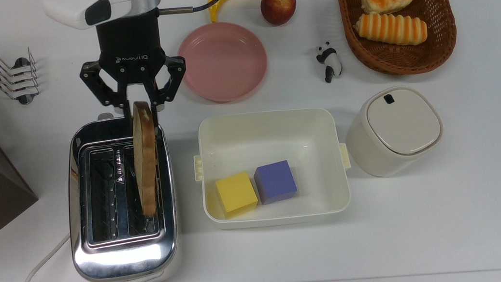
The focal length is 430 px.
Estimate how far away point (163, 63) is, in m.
0.554
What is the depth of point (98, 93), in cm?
56.8
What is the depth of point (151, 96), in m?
0.579
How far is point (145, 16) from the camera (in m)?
0.508
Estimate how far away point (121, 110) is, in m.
0.593
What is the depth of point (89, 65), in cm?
55.7
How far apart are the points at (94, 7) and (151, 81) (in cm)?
14.0
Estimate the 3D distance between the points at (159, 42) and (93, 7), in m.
0.112
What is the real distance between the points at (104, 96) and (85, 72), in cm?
4.2
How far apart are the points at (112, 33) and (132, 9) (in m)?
0.041
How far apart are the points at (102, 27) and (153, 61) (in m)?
0.080
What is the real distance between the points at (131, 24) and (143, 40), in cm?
2.6
